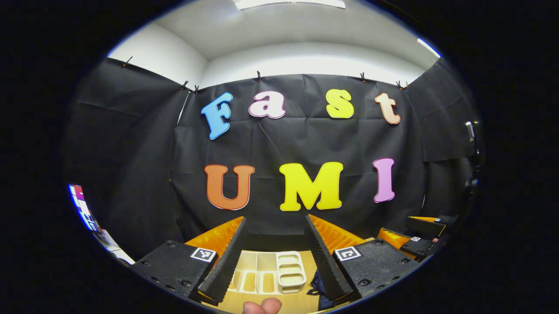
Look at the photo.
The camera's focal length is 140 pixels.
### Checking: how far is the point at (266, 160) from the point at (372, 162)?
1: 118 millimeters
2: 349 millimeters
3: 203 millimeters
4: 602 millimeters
4: 602 millimeters

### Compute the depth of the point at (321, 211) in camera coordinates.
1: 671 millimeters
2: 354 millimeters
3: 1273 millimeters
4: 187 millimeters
1: 671 millimeters

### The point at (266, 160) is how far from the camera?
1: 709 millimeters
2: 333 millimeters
1: 709 millimeters

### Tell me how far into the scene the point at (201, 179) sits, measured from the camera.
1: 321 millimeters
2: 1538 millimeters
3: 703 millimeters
3: 703 millimeters

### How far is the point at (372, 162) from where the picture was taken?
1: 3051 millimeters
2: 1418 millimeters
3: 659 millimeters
3: 659 millimeters

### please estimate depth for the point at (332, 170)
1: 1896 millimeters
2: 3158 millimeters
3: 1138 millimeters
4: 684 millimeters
4: 684 millimeters

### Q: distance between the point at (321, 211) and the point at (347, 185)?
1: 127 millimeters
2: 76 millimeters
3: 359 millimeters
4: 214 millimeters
4: 214 millimeters

